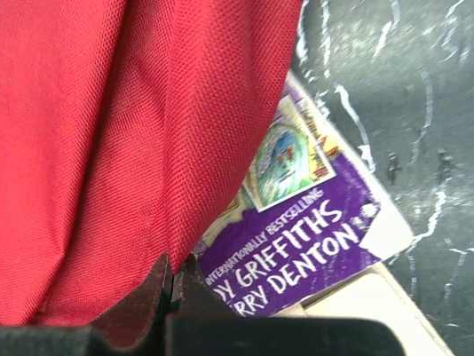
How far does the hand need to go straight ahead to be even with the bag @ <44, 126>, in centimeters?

7.6

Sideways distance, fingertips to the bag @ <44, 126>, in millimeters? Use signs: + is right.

-67

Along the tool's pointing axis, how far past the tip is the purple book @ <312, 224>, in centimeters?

2.4

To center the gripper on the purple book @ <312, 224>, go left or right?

right

